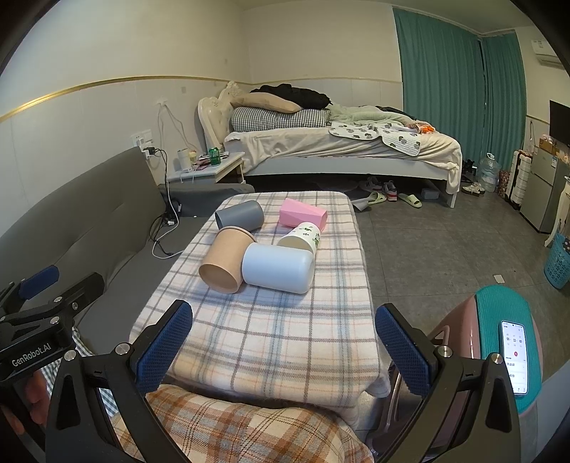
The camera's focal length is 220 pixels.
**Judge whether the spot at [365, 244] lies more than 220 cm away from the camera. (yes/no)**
no

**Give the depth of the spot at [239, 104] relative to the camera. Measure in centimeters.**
It's 177.6 cm away.

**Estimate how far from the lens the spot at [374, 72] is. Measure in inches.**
Roughly 84.3 in.

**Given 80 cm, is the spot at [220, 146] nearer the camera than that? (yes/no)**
no

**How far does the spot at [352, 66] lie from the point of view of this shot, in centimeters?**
The depth is 216.0 cm.

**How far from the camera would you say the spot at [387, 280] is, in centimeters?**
Roughly 100.2 cm from the viewpoint.

